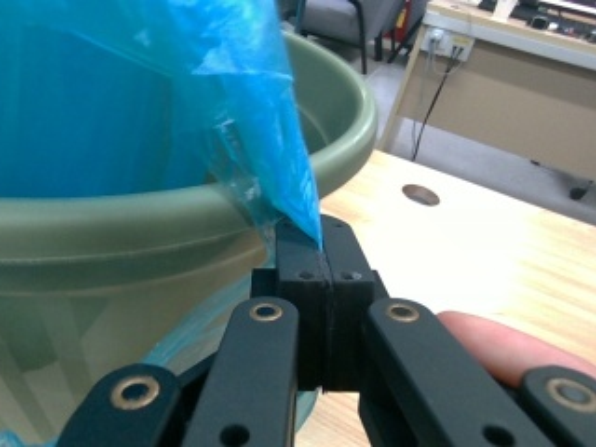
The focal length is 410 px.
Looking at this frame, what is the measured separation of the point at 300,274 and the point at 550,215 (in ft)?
1.86

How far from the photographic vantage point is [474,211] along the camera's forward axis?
1.690 ft

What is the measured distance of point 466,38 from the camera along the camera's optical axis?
1463 millimetres

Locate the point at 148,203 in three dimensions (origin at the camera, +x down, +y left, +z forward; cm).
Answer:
(-0.4, 3.2, 8.6)

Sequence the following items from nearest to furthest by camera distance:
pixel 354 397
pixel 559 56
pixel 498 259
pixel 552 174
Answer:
pixel 354 397 → pixel 498 259 → pixel 559 56 → pixel 552 174

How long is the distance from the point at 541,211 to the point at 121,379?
603 mm

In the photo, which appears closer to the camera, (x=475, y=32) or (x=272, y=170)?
(x=272, y=170)

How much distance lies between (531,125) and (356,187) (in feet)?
4.38

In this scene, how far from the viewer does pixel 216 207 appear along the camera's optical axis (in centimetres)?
9.4

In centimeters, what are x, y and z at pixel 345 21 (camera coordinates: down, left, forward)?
(-156.8, -36.5, 315.3)

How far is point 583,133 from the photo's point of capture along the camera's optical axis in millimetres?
1487

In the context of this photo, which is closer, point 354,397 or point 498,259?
point 354,397

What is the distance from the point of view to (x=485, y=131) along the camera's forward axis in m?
1.61

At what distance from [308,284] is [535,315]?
0.38 metres

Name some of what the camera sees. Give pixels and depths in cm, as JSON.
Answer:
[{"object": "wooden desk", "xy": [554, 92], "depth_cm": 145.9}]

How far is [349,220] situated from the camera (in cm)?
44.2

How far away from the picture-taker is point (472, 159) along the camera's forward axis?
235.3 cm

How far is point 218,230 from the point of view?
0.10 meters
